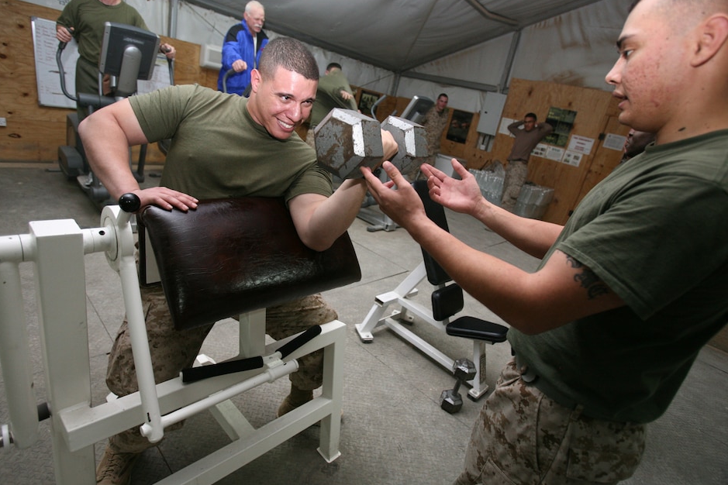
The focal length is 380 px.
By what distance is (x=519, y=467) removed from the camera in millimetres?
910

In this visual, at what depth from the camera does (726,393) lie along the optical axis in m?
2.62

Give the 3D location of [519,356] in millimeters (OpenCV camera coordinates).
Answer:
(391, 287, 965)

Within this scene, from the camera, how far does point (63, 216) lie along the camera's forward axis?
308 cm

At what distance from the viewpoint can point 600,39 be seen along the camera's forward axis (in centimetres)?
561

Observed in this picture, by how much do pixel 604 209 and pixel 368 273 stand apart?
2.57 m

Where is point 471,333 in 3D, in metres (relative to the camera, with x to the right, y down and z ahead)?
(0.56, 0.47, 1.98)

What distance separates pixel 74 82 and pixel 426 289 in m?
4.45

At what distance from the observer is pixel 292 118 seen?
4.34ft

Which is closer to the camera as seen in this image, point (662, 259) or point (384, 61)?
point (662, 259)

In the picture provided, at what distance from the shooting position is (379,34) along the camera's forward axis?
603cm

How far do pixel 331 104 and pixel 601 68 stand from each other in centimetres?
437

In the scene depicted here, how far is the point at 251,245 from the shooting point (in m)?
1.08

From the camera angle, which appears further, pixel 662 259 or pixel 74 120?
pixel 74 120

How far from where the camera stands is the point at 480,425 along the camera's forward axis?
1.02m

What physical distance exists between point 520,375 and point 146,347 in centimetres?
90

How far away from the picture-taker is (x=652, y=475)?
186 cm

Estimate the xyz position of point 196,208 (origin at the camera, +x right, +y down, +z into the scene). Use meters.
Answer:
(-0.46, -0.10, 1.02)

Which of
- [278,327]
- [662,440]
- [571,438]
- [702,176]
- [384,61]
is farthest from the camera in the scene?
[384,61]

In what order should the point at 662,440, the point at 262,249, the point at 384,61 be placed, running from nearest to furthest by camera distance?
the point at 262,249
the point at 662,440
the point at 384,61

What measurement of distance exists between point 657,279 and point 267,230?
0.93m

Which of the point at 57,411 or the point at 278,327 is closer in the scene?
the point at 57,411

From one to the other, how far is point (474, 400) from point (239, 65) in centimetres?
329
